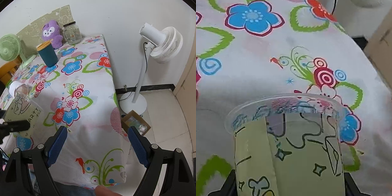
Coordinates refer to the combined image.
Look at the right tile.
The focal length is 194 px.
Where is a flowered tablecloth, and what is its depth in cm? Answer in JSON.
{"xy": [255, 61], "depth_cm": 21.0}
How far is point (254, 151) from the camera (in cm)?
8.9
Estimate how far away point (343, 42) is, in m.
0.25
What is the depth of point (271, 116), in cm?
9.1
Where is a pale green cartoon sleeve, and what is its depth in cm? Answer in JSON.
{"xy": [290, 172], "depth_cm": 8.3}
